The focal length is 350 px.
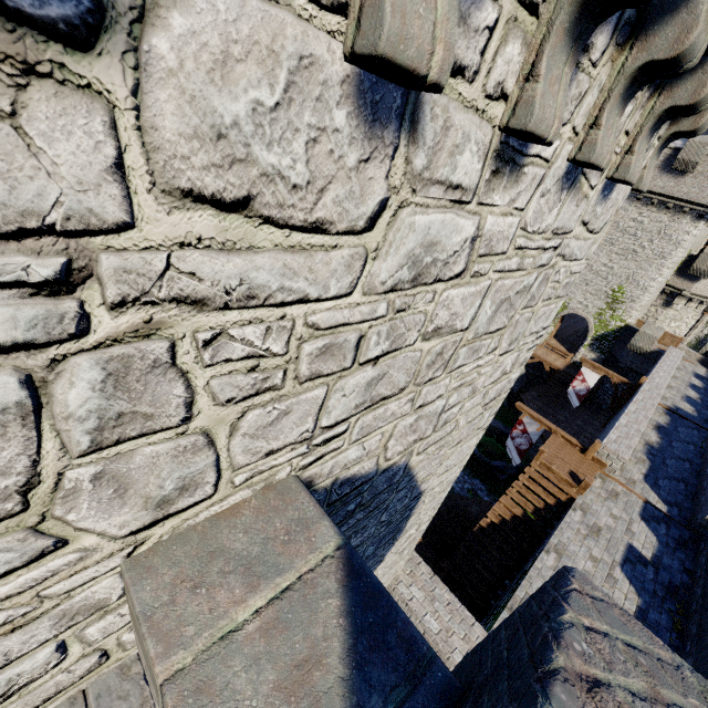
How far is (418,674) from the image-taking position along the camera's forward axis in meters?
1.53

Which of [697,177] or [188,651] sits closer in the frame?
[188,651]

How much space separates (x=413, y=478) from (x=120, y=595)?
3124mm

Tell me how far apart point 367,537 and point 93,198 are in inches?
174

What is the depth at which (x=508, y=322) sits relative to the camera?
11.2ft

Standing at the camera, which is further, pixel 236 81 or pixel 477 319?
pixel 477 319

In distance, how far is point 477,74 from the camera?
144cm

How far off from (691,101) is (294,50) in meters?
3.23

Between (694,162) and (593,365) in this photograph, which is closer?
(593,365)

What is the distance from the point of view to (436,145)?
150cm

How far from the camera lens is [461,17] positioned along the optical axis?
1.24m

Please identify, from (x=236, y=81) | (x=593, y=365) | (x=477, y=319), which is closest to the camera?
(x=236, y=81)

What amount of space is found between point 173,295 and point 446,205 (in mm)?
1346

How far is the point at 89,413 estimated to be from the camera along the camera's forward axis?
113 centimetres

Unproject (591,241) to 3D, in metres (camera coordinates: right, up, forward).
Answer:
(2.53, 1.20, 3.78)

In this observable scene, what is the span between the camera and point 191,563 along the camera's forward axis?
1.67 m

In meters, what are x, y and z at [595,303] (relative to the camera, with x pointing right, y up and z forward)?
(20.77, 4.33, 30.42)

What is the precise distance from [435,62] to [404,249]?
29.9 inches

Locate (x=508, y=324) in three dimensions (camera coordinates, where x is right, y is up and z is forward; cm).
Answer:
(150, 29, 345)

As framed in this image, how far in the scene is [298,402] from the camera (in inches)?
72.7

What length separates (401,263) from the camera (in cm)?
179

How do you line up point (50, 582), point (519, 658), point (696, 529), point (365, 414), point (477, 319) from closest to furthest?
point (519, 658), point (50, 582), point (365, 414), point (477, 319), point (696, 529)

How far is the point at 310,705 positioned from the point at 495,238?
2.55m
